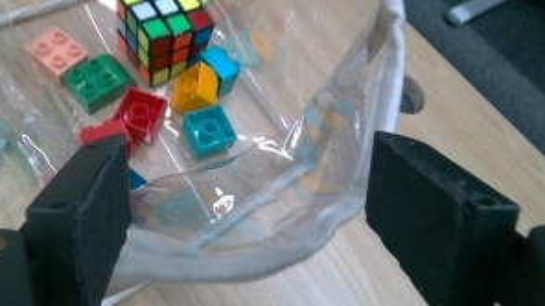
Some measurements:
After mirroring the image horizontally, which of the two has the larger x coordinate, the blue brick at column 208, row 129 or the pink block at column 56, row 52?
the pink block
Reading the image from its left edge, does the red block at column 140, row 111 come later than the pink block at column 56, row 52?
yes
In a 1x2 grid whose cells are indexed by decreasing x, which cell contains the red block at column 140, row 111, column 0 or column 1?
column 1
